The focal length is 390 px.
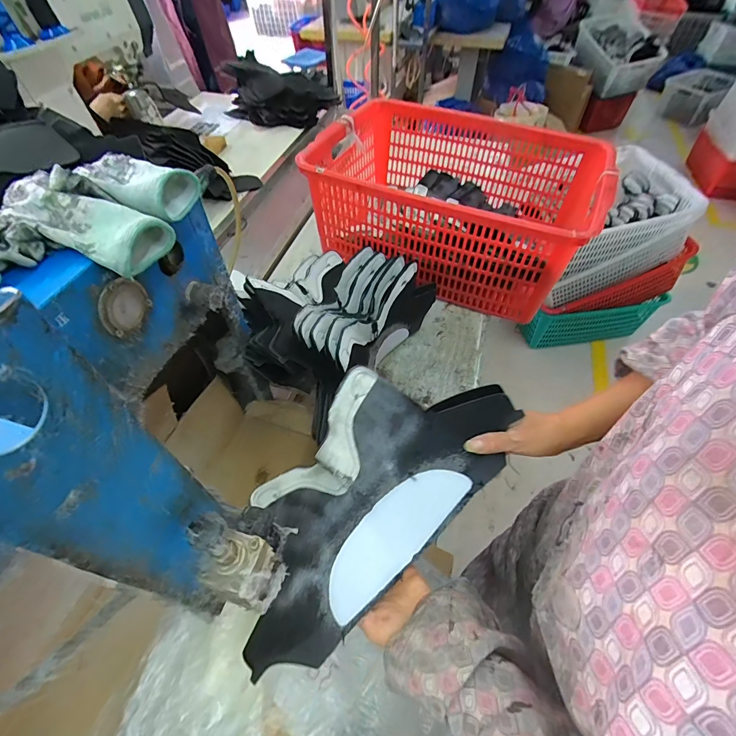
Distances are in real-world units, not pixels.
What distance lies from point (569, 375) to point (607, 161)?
110.2 centimetres

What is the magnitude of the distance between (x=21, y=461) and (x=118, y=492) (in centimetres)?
5.0

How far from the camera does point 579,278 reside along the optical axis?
1.36 m

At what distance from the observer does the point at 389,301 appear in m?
0.62

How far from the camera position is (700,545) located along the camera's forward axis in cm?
19.4

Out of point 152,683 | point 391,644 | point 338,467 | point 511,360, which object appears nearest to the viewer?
point 391,644

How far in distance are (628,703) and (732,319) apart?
0.23 meters

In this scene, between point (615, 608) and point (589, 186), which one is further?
point (589, 186)

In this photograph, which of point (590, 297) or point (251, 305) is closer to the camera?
point (251, 305)

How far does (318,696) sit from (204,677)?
15.5 cm

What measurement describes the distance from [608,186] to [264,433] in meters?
0.79

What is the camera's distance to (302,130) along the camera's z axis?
1.36m

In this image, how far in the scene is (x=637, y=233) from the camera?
1.24 metres

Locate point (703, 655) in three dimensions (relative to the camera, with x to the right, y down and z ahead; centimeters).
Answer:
(14.7, 12.6, 17.1)

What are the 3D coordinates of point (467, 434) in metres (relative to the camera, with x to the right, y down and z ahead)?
(0.110, 0.073, 0.429)

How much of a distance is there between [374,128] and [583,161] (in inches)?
19.03

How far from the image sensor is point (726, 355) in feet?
0.76

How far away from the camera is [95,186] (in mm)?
376

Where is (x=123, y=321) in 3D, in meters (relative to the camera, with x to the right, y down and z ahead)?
(-0.245, -0.047, 0.391)

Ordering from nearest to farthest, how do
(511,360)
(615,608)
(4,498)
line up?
(4,498) < (615,608) < (511,360)

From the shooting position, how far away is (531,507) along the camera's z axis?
617mm

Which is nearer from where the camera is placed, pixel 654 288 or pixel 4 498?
pixel 4 498

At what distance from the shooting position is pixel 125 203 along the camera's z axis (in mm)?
379
